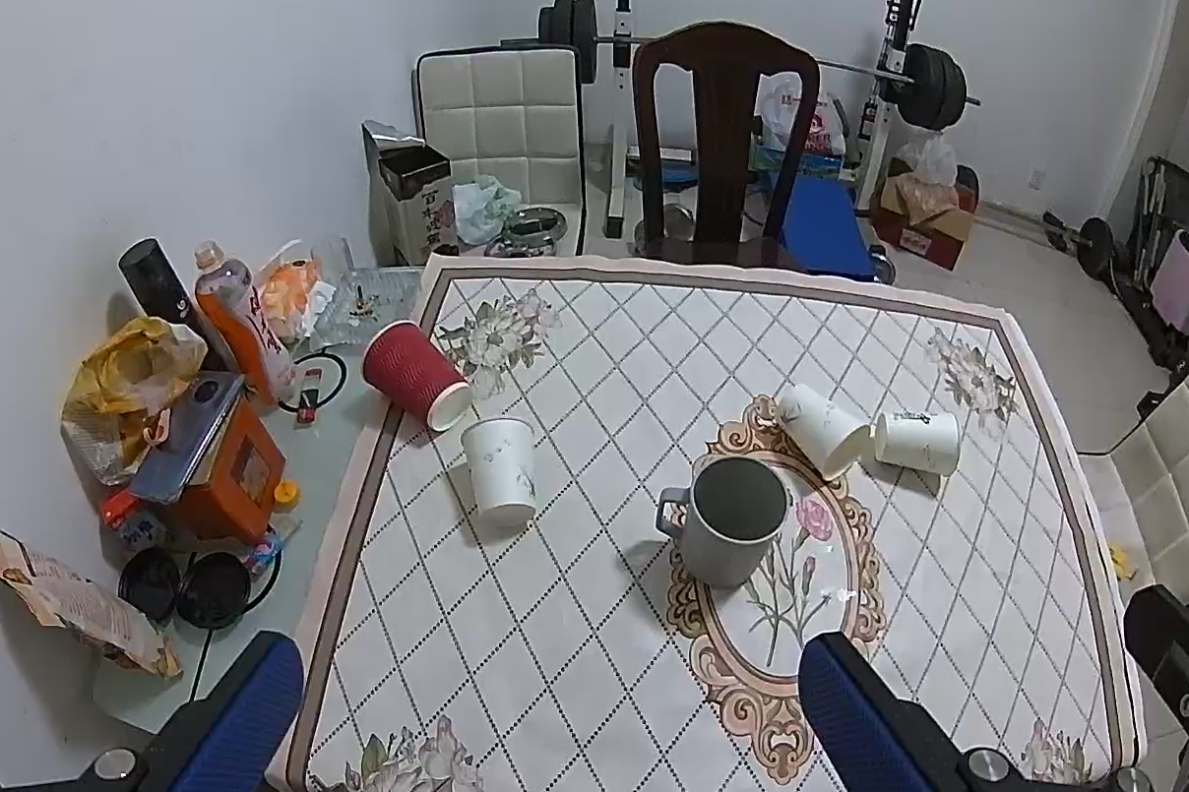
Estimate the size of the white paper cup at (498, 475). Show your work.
Physical span ≈ 10.0 cm
Edge pixels: (497, 418), (500, 525)
Span in pixels = √((500 - 497)² + (525 - 418)²) = 107 px
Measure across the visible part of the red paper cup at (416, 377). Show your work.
Physical span ≈ 7.3 cm
Edge pixels: (392, 401), (442, 353)
Span in pixels = √((442 - 392)² + (401 - 353)²) = 69 px
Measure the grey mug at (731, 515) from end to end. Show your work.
Physical span ≈ 10.7 cm
Edge pixels: (680, 553), (782, 480)
Span in pixels = √((782 - 680)² + (553 - 480)²) = 125 px
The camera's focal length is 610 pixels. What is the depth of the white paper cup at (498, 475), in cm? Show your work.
Distance from the camera = focal length × physical span / span in pixels = 610 × 10.0 / 107 = 57.0 cm
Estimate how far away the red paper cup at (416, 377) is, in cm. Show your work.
Distance from the camera = focal length × physical span / span in pixels = 610 × 7.3 / 69 = 64.5 cm
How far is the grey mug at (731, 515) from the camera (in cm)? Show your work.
Distance from the camera = focal length × physical span / span in pixels = 610 × 10.7 / 125 = 52.2 cm
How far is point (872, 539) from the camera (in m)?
0.545
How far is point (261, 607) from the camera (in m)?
0.549
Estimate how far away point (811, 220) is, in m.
1.679
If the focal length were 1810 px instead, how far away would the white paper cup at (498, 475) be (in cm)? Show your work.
Distance from the camera = focal length × physical span / span in pixels = 1810 × 10.0 / 107 = 169.2 cm
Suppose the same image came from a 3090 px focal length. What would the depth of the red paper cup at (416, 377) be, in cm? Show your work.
Distance from the camera = focal length × physical span / span in pixels = 3090 × 7.3 / 69 = 326.9 cm
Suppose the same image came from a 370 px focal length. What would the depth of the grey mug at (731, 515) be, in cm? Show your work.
Distance from the camera = focal length × physical span / span in pixels = 370 × 10.7 / 125 = 31.7 cm
